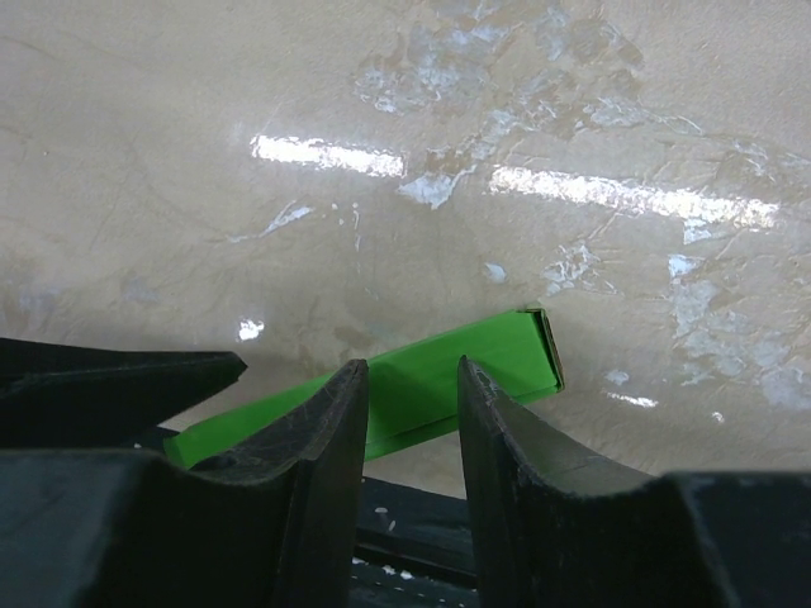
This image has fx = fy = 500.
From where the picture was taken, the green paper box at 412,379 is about 15.3 cm away.
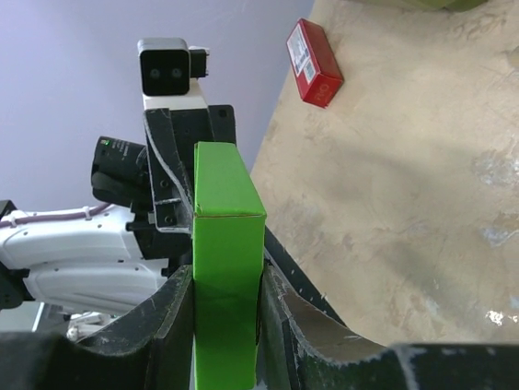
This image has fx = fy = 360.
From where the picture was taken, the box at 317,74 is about 48.5 cm away.
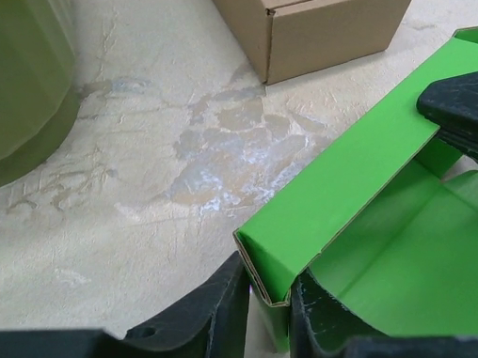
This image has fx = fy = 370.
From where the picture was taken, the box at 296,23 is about 18.9 cm away.
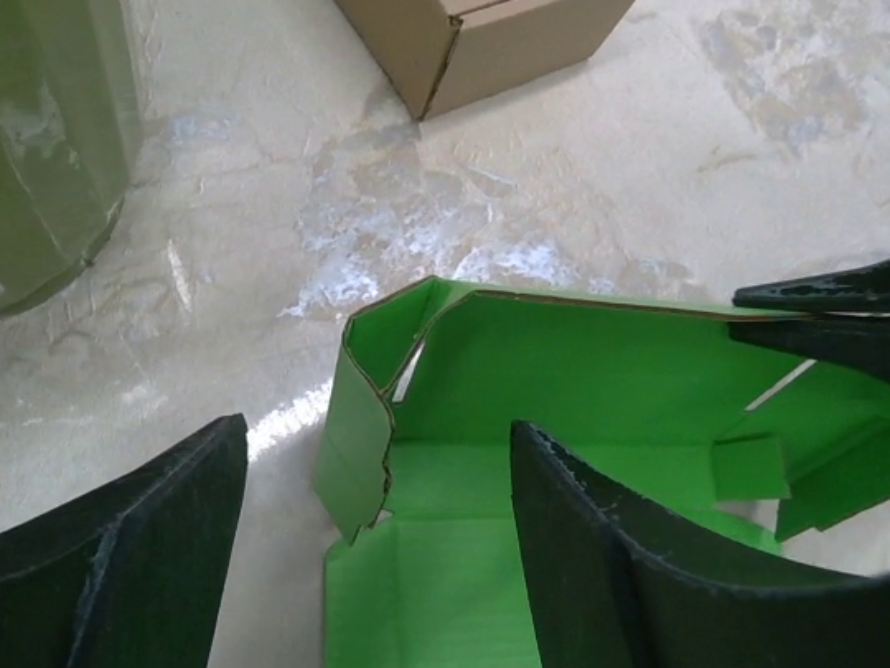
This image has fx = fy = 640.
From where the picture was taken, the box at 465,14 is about 20.5 cm away.
